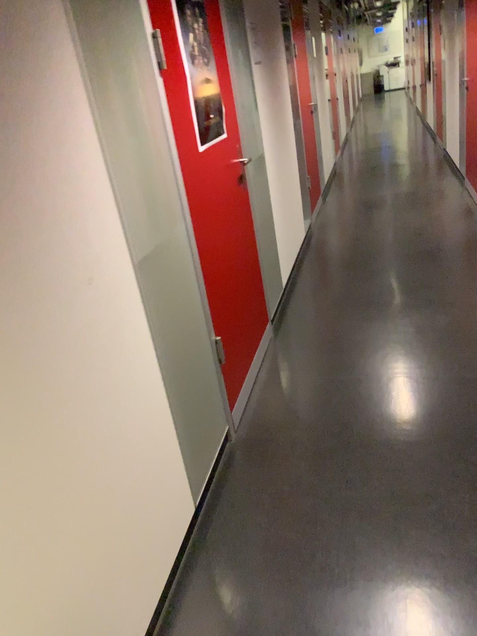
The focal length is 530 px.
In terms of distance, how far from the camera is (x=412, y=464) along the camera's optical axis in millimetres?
2020

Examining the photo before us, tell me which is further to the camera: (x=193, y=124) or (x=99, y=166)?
(x=193, y=124)

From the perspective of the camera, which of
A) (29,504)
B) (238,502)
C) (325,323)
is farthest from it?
(325,323)

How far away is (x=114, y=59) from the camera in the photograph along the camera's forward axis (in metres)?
1.48

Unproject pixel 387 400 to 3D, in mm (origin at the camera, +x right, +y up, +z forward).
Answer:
(691, -409, 2430)

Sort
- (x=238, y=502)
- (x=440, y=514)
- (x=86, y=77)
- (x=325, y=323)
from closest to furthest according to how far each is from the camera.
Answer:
(x=86, y=77) → (x=440, y=514) → (x=238, y=502) → (x=325, y=323)

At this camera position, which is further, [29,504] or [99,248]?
[99,248]

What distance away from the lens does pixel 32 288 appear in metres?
1.09

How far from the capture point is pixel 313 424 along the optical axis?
2352mm

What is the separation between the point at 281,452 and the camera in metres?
2.22

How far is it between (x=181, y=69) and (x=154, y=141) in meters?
0.42

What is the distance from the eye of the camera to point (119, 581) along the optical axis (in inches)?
53.9

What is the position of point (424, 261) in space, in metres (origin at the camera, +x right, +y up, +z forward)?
(1.39, 0.37, 3.93)

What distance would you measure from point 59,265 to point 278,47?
3.49 m

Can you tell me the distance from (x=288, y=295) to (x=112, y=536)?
2602mm

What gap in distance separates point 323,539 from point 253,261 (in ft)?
5.17

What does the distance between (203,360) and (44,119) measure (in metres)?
1.19

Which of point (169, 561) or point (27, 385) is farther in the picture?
point (169, 561)

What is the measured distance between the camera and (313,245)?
480 centimetres

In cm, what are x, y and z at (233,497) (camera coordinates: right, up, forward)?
(-1, -71, 202)

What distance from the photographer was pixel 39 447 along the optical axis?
1083mm

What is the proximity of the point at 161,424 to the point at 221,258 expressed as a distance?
97 cm

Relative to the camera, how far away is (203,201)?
7.21ft
